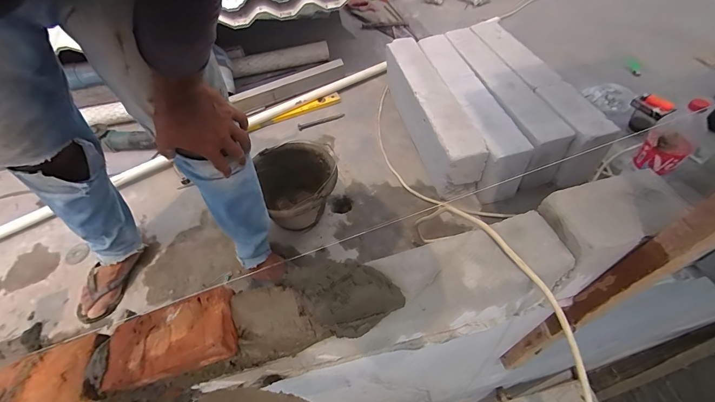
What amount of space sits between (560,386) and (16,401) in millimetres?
2067

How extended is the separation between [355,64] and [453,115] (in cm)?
64.8

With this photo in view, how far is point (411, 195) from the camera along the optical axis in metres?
0.987

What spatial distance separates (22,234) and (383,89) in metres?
1.262

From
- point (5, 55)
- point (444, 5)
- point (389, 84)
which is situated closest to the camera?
point (5, 55)

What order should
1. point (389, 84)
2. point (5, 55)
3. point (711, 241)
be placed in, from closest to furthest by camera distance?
1. point (711, 241)
2. point (5, 55)
3. point (389, 84)

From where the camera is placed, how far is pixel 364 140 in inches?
45.89

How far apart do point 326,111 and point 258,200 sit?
0.632 metres

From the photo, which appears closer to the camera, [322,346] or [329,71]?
[322,346]

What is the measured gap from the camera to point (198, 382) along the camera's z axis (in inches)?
19.06

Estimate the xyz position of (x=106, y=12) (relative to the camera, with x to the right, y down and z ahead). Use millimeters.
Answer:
(-302, -227, 399)

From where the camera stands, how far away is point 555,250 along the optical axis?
1.496 feet

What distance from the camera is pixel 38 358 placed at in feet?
1.640

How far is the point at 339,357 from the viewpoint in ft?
1.762

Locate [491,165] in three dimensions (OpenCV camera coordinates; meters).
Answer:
(0.342, -0.090, 0.848)

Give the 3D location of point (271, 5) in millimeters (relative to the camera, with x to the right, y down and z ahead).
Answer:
(-279, -632, 1074)

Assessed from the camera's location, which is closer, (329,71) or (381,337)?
(381,337)

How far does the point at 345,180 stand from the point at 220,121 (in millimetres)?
594

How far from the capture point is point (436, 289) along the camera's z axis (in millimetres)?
470

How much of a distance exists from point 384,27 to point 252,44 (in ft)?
2.001

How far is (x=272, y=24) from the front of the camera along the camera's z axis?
1.469 meters

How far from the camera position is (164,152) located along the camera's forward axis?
1.694 ft

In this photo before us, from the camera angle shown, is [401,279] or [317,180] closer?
[401,279]
